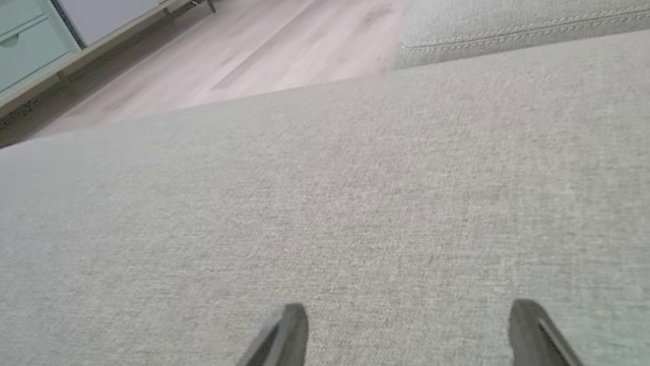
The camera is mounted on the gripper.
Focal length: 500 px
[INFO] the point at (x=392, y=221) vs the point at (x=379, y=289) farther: The point at (x=392, y=221)
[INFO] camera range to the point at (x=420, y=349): 12 cm
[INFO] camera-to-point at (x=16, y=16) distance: 212 cm
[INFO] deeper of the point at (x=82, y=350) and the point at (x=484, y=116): The point at (x=484, y=116)
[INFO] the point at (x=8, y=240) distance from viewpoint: 29 cm
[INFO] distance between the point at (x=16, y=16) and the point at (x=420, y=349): 238 cm
